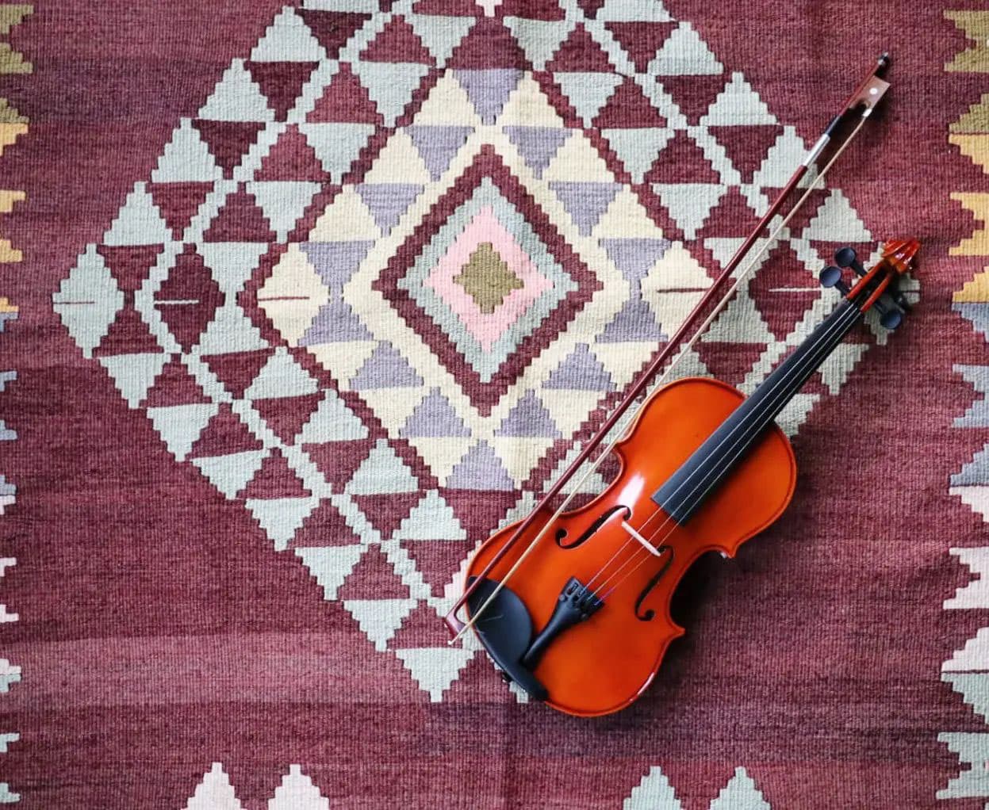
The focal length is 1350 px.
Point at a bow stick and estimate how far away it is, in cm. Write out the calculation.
Location: (848, 112)
Edge pixels: (452, 642), (887, 53)
Size in the image = sqrt((887 - 452)^2 + (642 - 53)^2) = 732 px
Physical size: about 70.1 cm
Distance = focal length * physical size / size in the image = 1350 * 70.1 / 732 = 129.3 cm
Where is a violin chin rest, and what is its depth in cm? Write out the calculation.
Location: (507, 634)
Edge pixels: (484, 580), (536, 700)
Size in the image = sqrt((536 - 484)^2 + (700 - 580)^2) = 131 px
Physical size: about 12.2 cm
Distance = focal length * physical size / size in the image = 1350 * 12.2 / 131 = 125.7 cm
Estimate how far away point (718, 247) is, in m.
1.371
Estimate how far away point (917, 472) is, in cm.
135.9
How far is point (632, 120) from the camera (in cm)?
137.7
